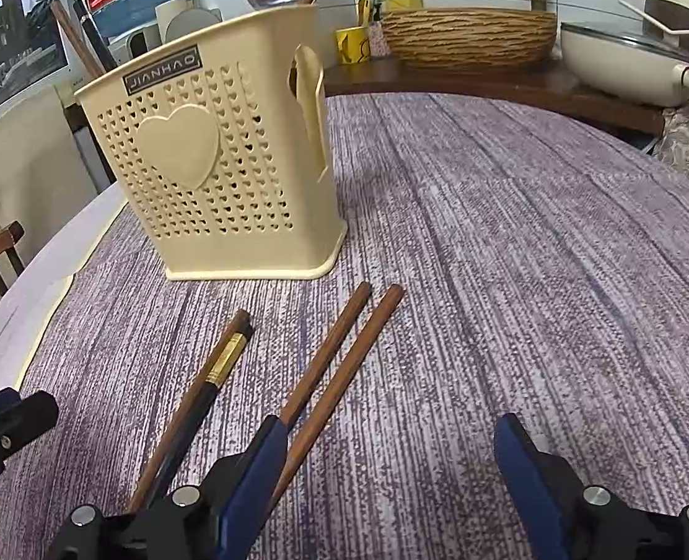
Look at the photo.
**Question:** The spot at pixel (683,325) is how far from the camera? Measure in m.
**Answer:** 0.150

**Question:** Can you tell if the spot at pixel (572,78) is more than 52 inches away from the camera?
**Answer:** no

